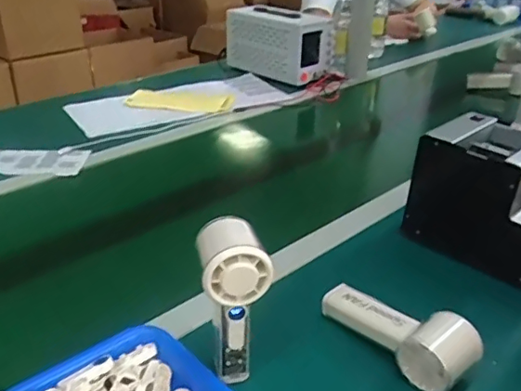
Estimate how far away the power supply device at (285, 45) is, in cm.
140.8
